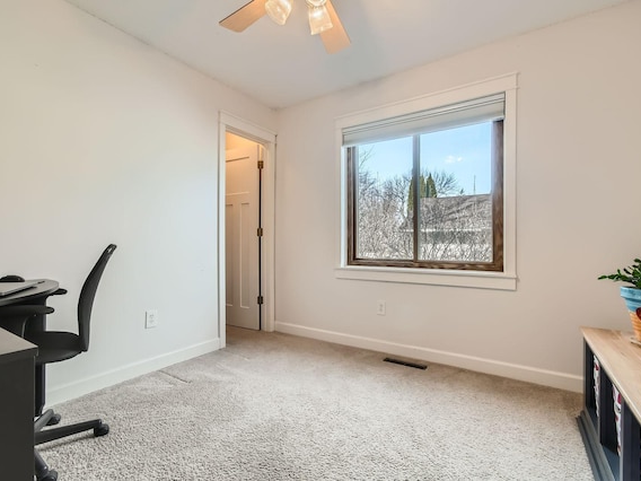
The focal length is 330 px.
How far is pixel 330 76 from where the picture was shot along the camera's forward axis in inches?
112

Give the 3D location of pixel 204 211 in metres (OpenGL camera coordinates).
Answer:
(-0.99, 0.24, -2.81)

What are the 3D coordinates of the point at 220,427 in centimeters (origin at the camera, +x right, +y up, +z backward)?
(-51, -94, -166)

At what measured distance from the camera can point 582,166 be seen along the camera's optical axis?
212cm

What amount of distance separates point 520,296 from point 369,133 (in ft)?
5.74

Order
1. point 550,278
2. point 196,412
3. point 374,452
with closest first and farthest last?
point 374,452 < point 196,412 < point 550,278

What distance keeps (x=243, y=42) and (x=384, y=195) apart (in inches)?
65.8

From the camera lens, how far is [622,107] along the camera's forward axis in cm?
202

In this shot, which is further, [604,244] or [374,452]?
[604,244]

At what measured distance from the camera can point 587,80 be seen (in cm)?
211

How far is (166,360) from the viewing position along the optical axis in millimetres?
2484

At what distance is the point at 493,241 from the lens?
8.23 ft

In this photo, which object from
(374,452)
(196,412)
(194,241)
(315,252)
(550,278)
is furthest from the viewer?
(315,252)

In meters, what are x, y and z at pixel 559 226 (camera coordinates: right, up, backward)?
(1.54, 0.09, -2.18)

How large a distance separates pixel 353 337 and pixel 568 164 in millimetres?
2063

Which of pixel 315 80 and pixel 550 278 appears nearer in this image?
pixel 550 278

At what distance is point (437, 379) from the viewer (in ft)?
7.52

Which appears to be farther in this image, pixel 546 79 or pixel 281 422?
pixel 546 79

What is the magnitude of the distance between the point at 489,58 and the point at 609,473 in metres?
2.47

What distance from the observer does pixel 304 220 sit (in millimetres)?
3339

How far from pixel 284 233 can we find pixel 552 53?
255 cm

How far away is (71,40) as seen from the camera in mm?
1974

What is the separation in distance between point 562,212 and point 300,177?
2.17 m
